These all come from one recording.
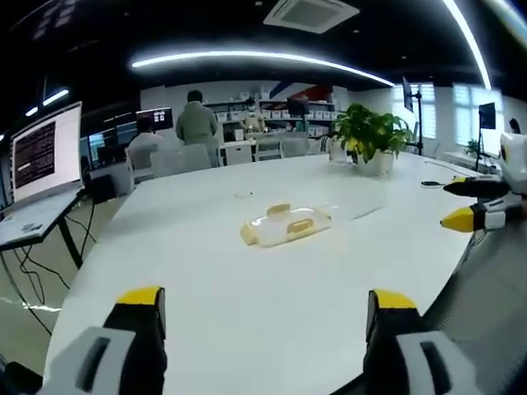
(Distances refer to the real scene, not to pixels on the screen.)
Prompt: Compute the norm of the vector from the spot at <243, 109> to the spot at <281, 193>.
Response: About 536.5 centimeters.

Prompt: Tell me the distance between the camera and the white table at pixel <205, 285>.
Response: About 27.9 centimeters.

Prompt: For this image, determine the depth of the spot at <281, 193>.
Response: About 66.2 centimeters.

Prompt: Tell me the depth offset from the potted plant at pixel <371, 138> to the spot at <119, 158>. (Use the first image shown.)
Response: About 345.1 centimeters.

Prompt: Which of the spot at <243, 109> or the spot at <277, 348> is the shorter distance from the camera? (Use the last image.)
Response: The spot at <277, 348>.

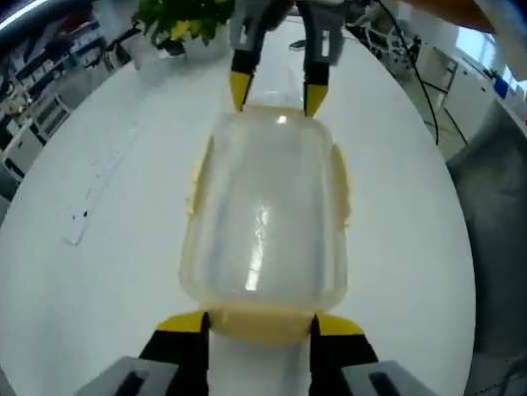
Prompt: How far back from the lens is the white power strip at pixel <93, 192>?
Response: About 27.7 centimeters.

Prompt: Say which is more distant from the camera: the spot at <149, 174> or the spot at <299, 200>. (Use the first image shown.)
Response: The spot at <149, 174>.

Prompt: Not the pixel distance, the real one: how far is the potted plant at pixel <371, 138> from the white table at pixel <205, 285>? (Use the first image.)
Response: About 81.1 centimeters.

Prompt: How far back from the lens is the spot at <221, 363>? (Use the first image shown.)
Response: About 15.5 centimeters.

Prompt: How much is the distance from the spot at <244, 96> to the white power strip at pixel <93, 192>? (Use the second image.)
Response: About 29.8 centimeters.

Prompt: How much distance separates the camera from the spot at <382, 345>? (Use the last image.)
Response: About 14.2 centimeters.

